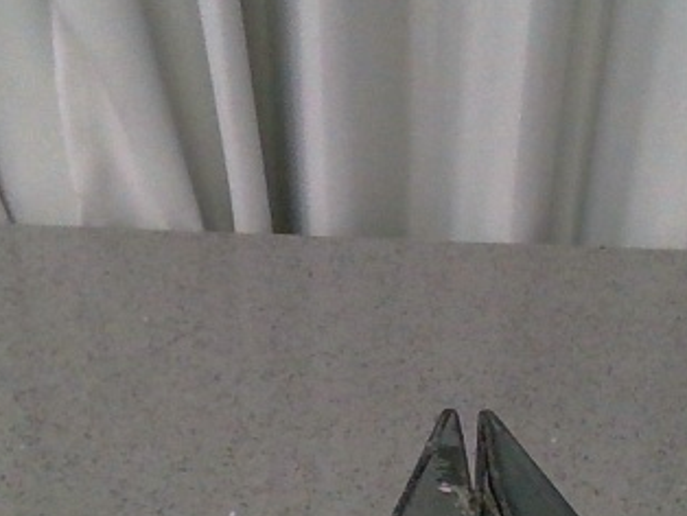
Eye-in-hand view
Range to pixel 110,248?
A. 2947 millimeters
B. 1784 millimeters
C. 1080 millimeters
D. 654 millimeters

D.

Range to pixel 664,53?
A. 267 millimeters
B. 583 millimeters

B.

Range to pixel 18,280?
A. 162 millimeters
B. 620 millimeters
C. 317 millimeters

B.

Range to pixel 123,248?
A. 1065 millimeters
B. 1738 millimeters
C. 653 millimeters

C.

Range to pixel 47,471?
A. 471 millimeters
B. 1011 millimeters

A.

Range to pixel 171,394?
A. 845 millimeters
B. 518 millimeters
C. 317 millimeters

B.

